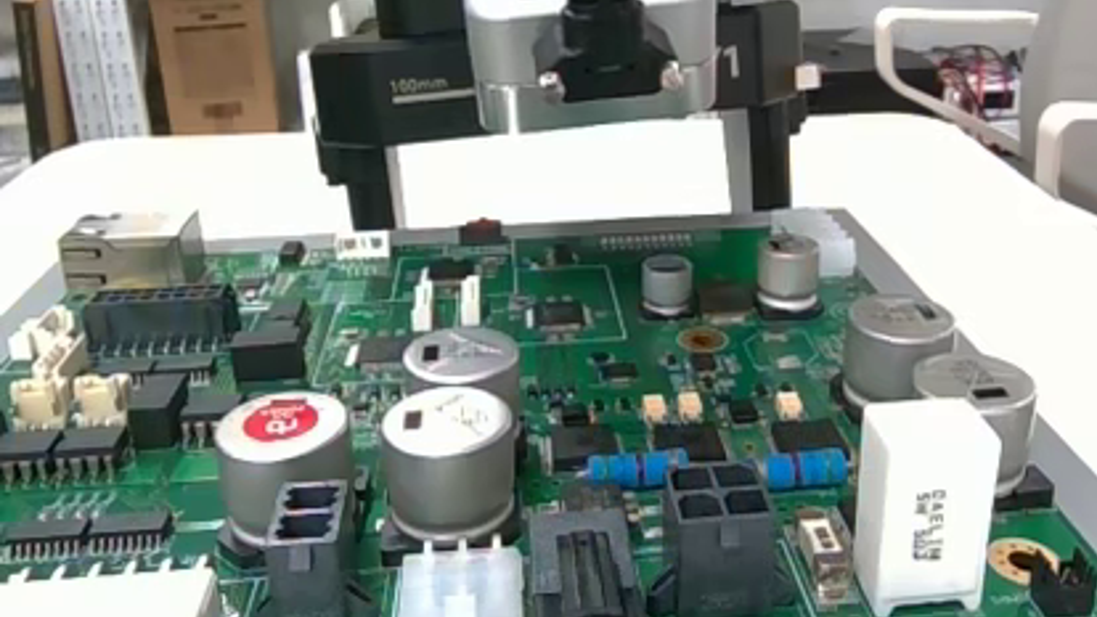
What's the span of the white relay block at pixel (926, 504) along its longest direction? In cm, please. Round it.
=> 3
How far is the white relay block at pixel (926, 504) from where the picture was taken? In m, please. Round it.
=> 0.14
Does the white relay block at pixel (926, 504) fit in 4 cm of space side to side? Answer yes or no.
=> yes
